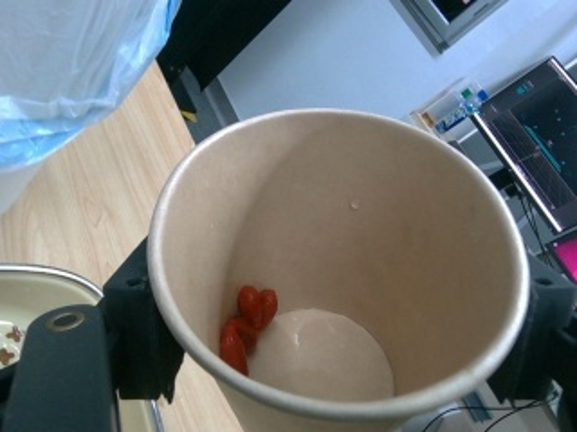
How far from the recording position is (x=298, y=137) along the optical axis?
0.325 ft

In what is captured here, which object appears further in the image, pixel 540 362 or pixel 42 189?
pixel 42 189

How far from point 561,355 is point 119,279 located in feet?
0.261

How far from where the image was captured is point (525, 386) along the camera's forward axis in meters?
0.074

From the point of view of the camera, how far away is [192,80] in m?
1.893

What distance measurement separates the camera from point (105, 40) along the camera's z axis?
0.547 ft

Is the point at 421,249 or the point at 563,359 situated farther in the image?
the point at 421,249

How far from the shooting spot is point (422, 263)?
10.2cm

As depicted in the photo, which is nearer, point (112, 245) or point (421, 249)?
point (421, 249)

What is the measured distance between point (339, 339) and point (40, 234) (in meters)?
0.289

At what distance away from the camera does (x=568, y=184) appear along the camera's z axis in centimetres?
152.0

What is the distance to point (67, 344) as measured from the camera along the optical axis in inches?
2.33

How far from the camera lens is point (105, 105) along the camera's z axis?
187 mm

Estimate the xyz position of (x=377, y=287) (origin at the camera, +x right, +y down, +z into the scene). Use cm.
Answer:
(3.0, 2.4, 13.1)

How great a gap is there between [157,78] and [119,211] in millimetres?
267

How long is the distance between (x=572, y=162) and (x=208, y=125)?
1509 mm

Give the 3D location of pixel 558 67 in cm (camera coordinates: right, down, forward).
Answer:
(105.9, -58.4, 153.1)

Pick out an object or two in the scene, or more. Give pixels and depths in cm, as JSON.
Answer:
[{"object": "cup", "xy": [356, 206], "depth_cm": 11.7}]
